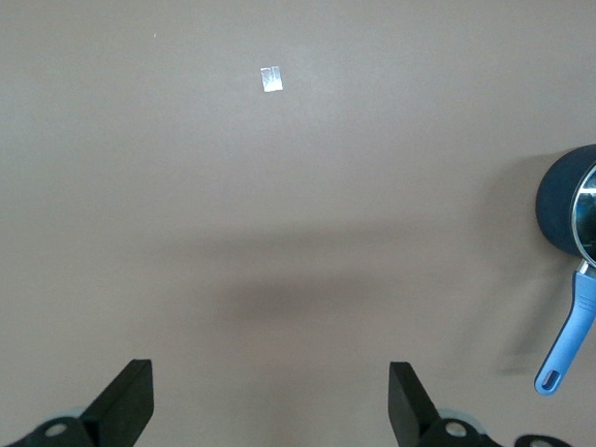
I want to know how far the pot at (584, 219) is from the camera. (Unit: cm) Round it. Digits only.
55
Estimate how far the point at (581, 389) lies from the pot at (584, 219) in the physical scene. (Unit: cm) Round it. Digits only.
27
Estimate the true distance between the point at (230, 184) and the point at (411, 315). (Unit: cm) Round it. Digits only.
32
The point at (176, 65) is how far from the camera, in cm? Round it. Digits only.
52
